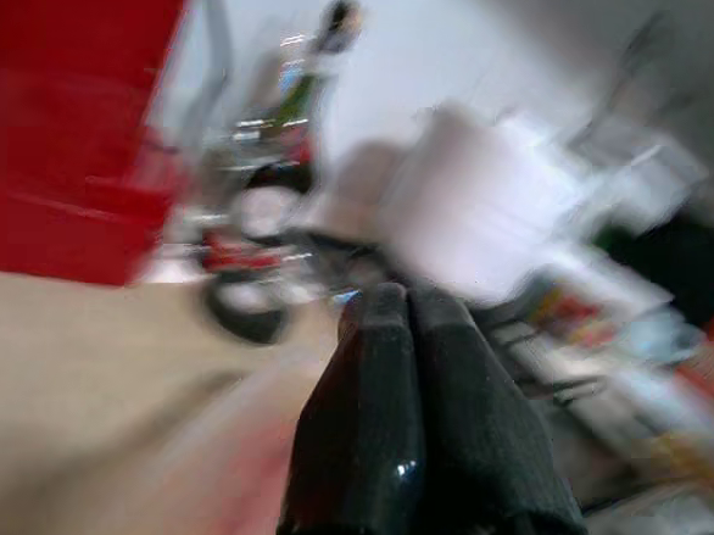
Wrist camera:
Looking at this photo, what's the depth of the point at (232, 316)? 0.361m
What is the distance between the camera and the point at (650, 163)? 0.817m
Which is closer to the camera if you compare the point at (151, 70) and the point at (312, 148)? the point at (151, 70)
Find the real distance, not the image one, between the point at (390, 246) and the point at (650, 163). 0.554m
